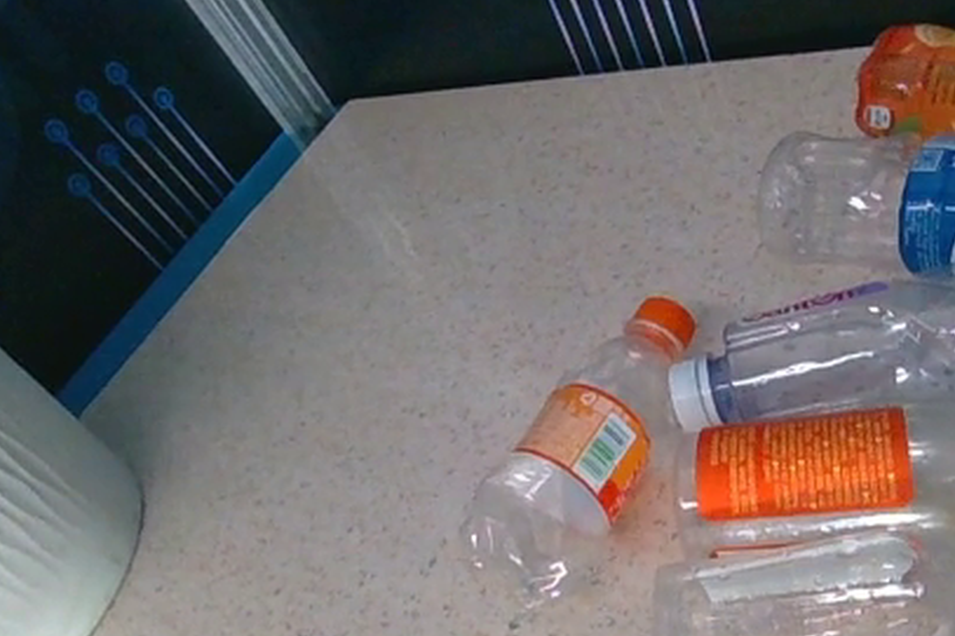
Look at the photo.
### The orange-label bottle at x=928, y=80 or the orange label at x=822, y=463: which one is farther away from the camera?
It's the orange-label bottle.

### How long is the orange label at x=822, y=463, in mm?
About 73 mm.

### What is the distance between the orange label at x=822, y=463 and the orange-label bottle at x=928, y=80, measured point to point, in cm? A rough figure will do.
The distance is about 23 cm.

